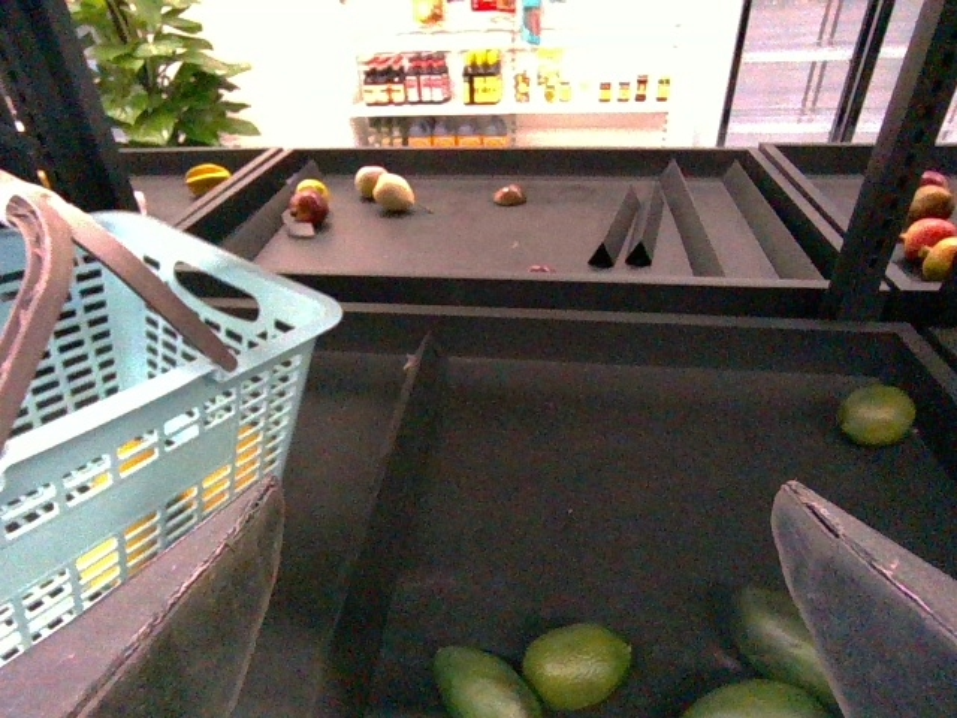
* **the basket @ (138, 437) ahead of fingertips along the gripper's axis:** 0.171 m
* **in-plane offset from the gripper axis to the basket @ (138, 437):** Left 0.186 m, then down 0.116 m
